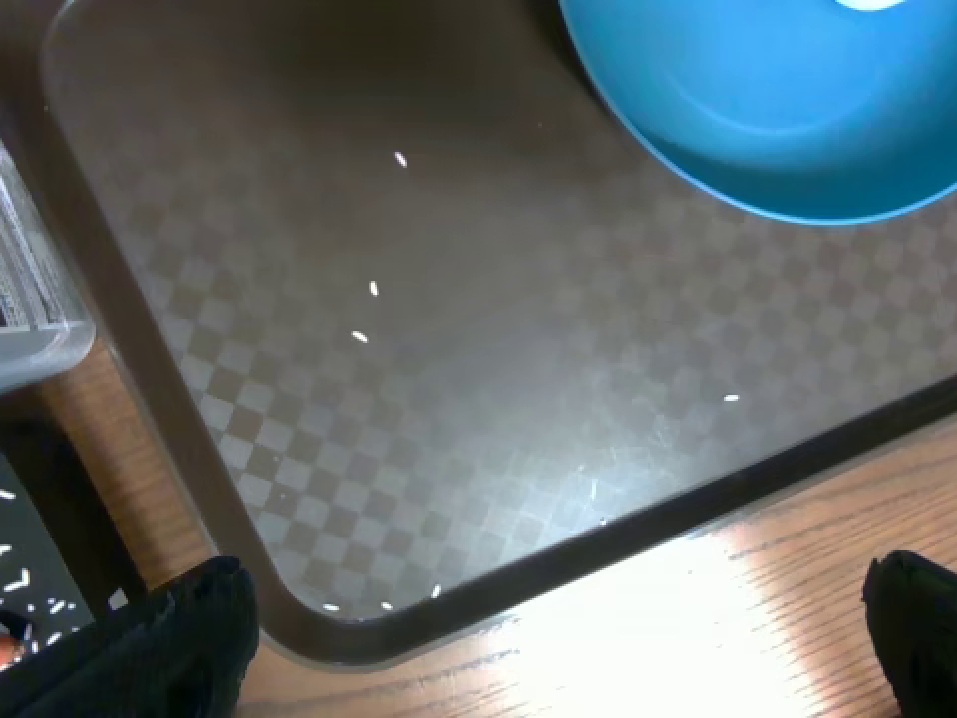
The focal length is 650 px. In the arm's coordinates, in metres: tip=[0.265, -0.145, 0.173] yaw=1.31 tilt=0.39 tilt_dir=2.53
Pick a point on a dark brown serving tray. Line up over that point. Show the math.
Dark brown serving tray: pixel (487, 359)
Spot straight below the gripper: (494, 402)
Gap right in the picture ~ -0.003 m
Gap up in the picture ~ 0.018 m
Picture right, in the arm's axes = (cos(yaw), sin(yaw)) = (cos(1.31), sin(1.31)) = (0.258, 0.966)
Picture up, in the arm's axes = (-sin(yaw), cos(yaw)) = (-0.966, 0.258)
Move = gap right * picture right + gap up * picture up = -0.003 * (0.258, 0.966) + 0.018 * (-0.966, 0.258) = (-0.018, 0.002) m
Goal = tip + move = (0.265, -0.145) + (-0.018, 0.002) = (0.247, -0.143) m
Distance to move = sqrt((-0.018)**2 + 0.002**2) = 0.018 m
Lined up before moving (within 0.02 m)? 0.018 < 0.02, so yes
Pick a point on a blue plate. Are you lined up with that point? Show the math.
Blue plate: pixel (828, 110)
Spot straight below the gripper: (494, 402)
Gap right in the picture ~ 0.141 m
Gap up in the picture ~ 0.126 m
Picture right, in the arm's axes = (cos(yaw), sin(yaw)) = (cos(1.31), sin(1.31)) = (0.258, 0.966)
Picture up, in the arm's axes = (-sin(yaw), cos(yaw)) = (-0.966, 0.258)
Move = gap right * picture right + gap up * picture up = 0.141 * (0.258, 0.966) + 0.126 * (-0.966, 0.258) = (-0.085, 0.169) m
Goal = tip + move = (0.265, -0.145) + (-0.085, 0.169) = (0.180, 0.024) m
Distance to move = sqrt((-0.085)**2 + 0.169**2) = 0.189 m
Lined up (within 0.02 m)? 0.189 >= 0.02, so no
